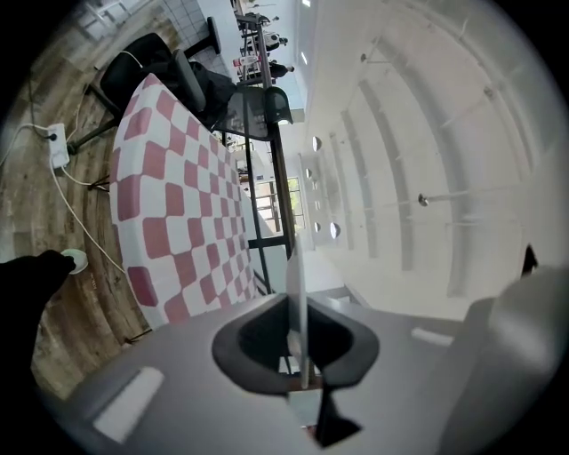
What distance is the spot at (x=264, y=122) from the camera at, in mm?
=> Along the camera's viewing axis, the spot at (x=264, y=122) is 687 millimeters out.
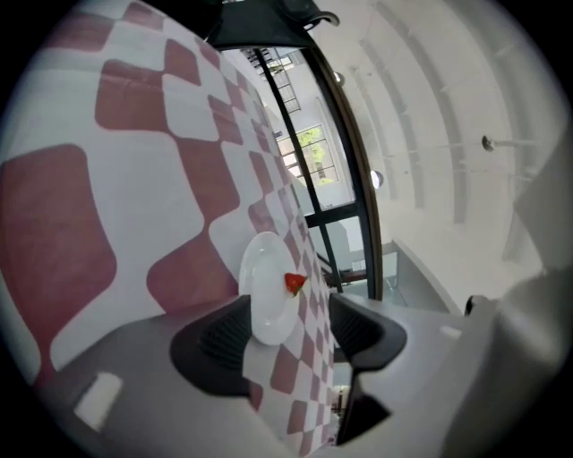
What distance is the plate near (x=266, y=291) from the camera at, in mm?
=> Along the camera's viewing axis, the plate near (x=266, y=291) is 171 millimeters out.
